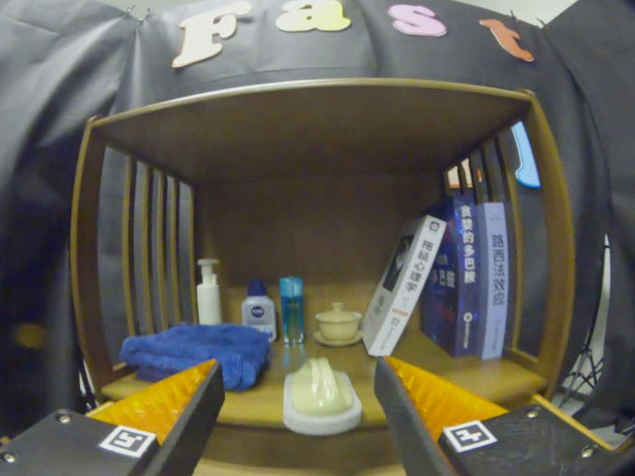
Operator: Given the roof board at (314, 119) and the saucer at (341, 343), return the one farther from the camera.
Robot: The saucer.
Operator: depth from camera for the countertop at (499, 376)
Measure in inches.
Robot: Approximately 11.5 inches.
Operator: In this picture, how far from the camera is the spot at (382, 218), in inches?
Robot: Approximately 23.7 inches.
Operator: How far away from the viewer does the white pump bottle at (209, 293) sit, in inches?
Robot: Approximately 20.5 inches.
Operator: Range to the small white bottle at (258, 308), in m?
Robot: Approximately 0.517 metres.
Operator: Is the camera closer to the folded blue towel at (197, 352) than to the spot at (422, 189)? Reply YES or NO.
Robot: YES.
